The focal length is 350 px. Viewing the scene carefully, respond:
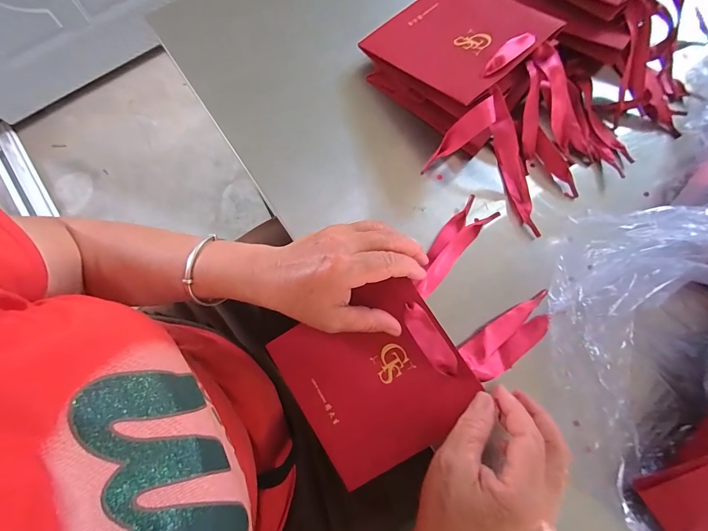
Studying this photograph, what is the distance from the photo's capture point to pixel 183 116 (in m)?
1.21

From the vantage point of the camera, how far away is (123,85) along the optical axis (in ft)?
4.20

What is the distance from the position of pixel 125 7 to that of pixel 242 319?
125.9cm

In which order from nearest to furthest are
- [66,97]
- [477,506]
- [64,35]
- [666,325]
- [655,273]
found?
1. [477,506]
2. [655,273]
3. [666,325]
4. [64,35]
5. [66,97]

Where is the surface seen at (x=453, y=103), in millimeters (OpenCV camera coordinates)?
(88, -143, 308)

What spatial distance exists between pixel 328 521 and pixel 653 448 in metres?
0.32

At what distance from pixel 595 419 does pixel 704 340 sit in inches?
4.98

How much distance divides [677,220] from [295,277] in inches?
12.55

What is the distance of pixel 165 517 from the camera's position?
0.678 feet

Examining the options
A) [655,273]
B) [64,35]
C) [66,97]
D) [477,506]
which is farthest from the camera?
[66,97]

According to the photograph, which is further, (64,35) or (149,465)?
(64,35)

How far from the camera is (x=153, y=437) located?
0.22 meters

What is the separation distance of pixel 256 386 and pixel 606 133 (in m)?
0.47

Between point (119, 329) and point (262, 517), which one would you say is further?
point (262, 517)

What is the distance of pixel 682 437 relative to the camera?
0.961 feet

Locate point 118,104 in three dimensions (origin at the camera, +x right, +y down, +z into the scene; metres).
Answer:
(-0.864, -0.588, 1.274)

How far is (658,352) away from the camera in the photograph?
0.31 metres

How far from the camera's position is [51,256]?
0.29 m

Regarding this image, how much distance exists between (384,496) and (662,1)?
617 mm

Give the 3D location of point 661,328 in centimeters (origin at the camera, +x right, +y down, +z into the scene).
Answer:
(28.1, 5.8, 31.8)

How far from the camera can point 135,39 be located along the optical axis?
118.1cm

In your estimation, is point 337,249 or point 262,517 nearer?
point 337,249

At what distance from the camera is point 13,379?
0.580ft
